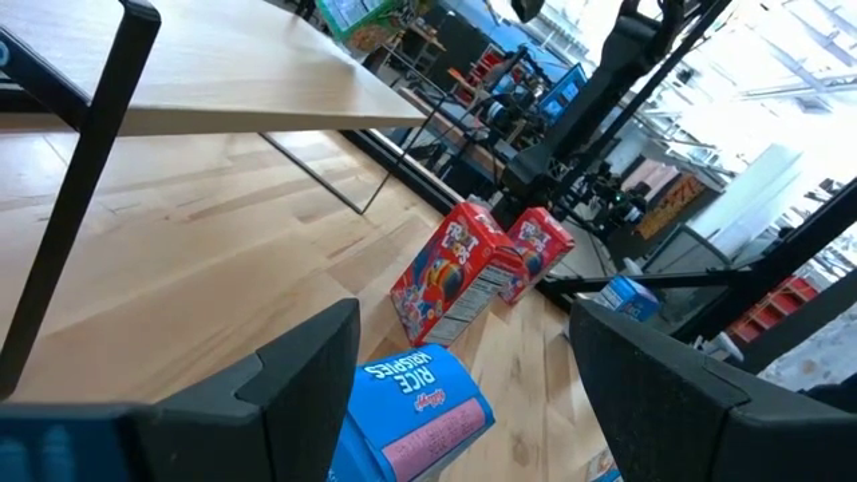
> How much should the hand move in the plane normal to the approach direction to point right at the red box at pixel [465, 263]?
Right 18 mm / down 87 mm
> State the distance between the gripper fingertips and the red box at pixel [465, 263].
Roughly 266 mm
